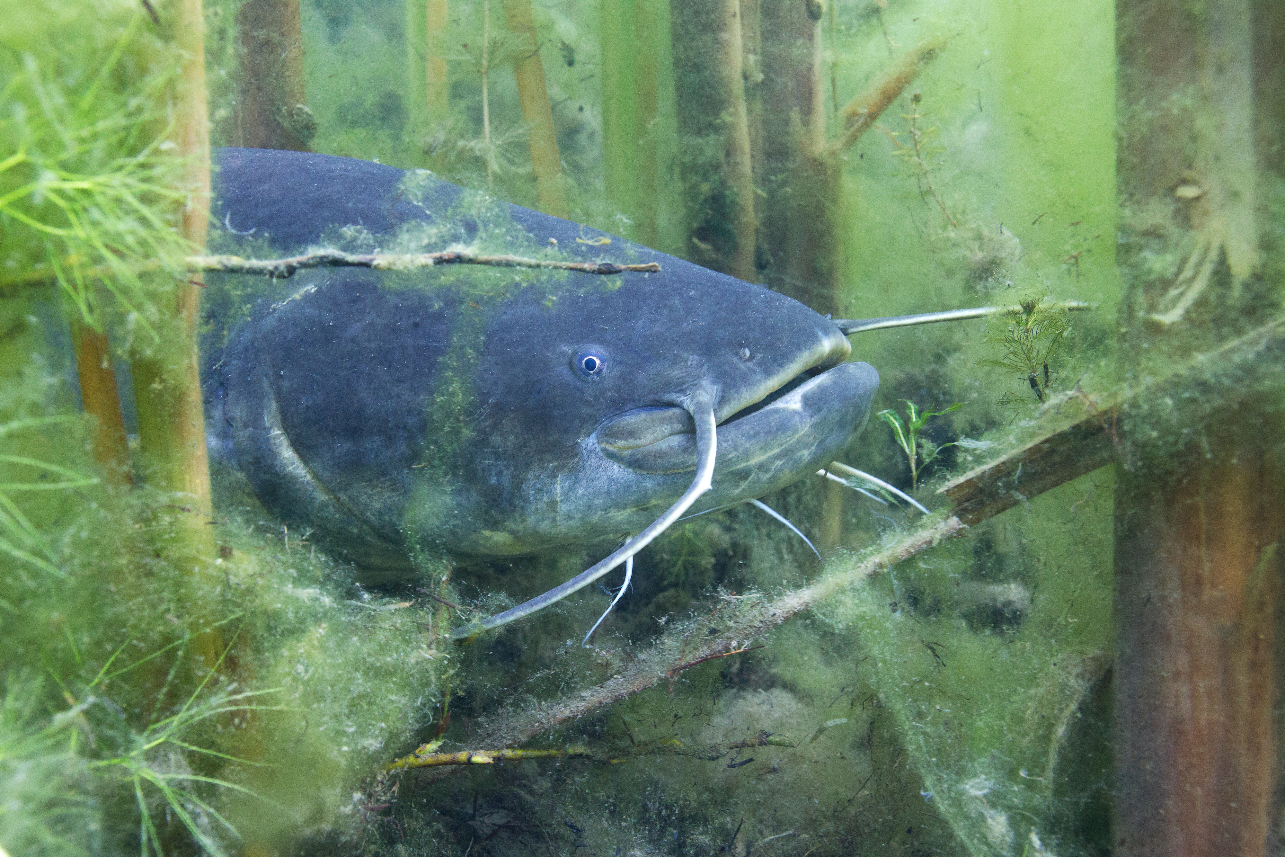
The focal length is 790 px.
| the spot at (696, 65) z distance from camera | 528 mm |
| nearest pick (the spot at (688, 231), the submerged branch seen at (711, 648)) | the submerged branch seen at (711, 648) |
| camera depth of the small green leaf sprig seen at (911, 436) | 416 mm |
